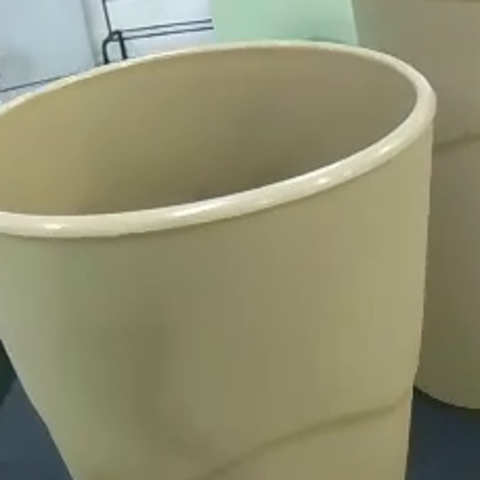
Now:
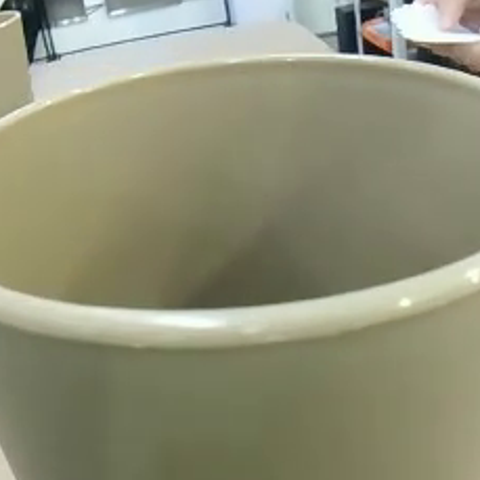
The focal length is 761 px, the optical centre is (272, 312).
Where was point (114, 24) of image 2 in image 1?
out of view
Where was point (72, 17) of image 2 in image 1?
out of view
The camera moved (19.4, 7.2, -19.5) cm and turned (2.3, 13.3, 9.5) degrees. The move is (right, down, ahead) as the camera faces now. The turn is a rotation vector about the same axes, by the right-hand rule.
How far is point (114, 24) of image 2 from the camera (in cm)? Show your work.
Same point in image 1: out of view, so can't triangulate
Estimated depth ≈ 392.9 cm
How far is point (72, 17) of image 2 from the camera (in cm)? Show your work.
Same point in image 1: out of view, so can't triangulate
Estimated depth ≈ 385.0 cm
